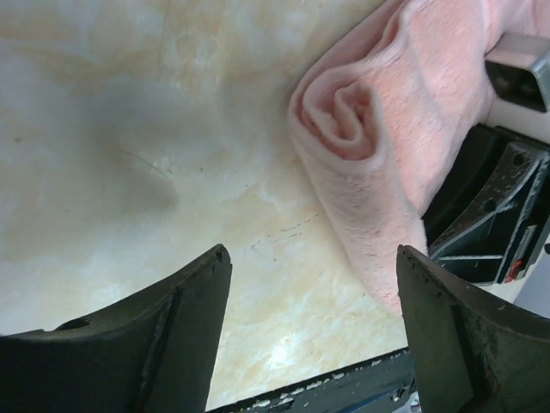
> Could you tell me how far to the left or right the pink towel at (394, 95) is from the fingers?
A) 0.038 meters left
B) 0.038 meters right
B
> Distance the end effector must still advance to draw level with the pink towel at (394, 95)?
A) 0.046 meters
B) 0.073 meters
B
